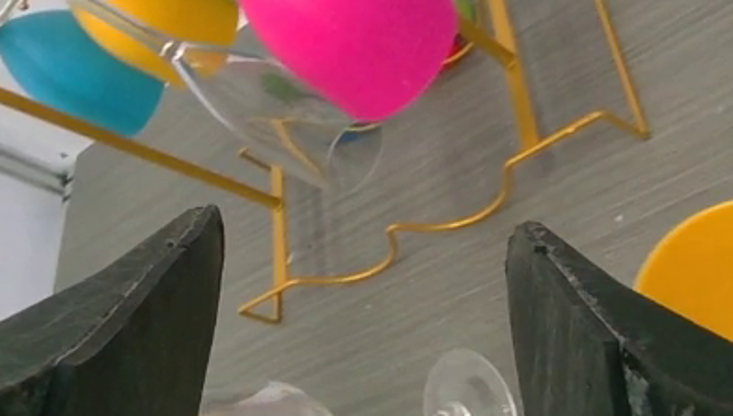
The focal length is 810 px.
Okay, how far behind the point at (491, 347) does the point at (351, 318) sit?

10 cm.

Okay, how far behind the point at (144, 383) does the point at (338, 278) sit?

53 cm.

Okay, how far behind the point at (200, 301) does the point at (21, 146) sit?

98 cm.

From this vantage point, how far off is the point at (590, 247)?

50 cm.

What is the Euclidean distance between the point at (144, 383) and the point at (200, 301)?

3 cm.

